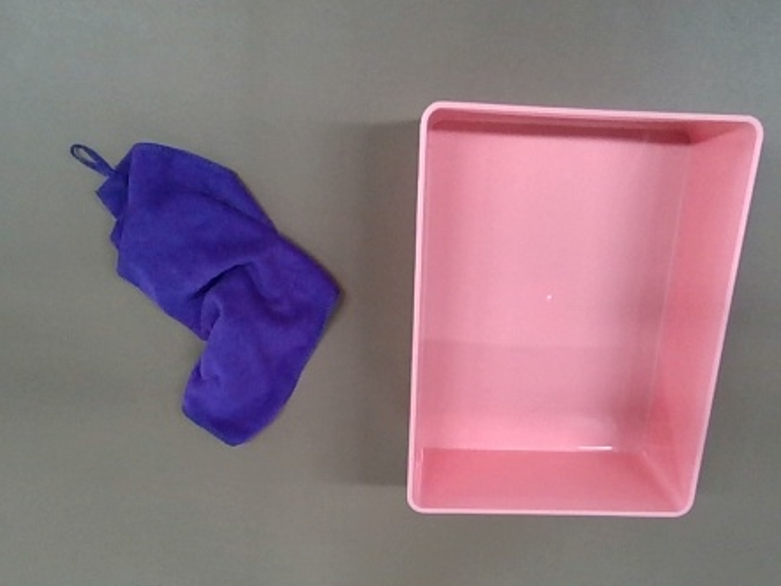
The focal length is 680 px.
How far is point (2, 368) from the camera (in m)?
0.623
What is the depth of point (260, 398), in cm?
60.2
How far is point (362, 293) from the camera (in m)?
0.611
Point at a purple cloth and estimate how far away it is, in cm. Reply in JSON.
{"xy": [196, 240], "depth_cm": 57.0}
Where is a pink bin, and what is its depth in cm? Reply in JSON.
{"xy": [580, 232], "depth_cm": 59.2}
